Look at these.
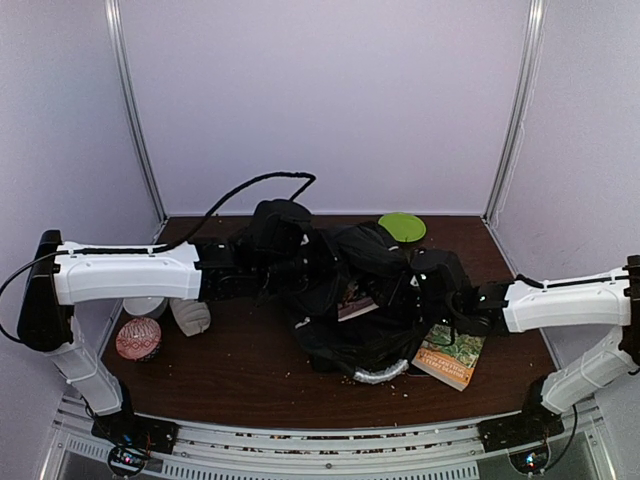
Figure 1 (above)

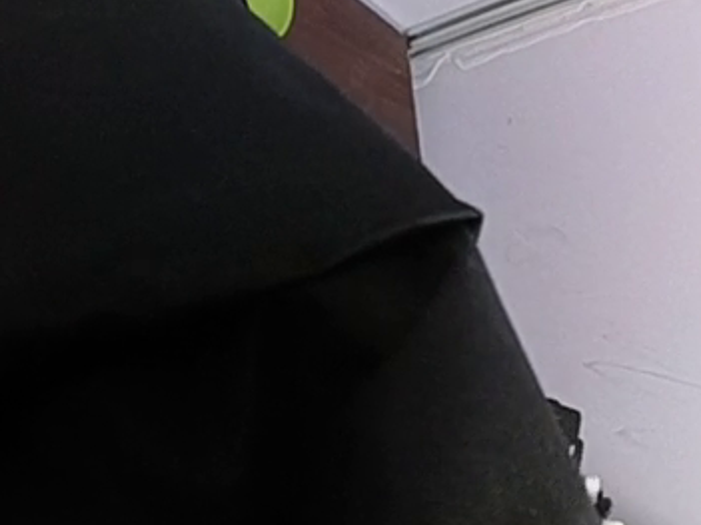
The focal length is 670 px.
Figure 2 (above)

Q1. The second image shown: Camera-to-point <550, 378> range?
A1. 66.3 cm

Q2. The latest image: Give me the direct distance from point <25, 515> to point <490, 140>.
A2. 69.9 cm

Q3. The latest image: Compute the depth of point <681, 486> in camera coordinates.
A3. 56.4 cm

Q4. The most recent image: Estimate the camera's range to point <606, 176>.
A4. 66.5 cm

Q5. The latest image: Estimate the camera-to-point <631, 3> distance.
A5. 67.2 cm

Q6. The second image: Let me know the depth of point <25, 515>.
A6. 11.7 cm

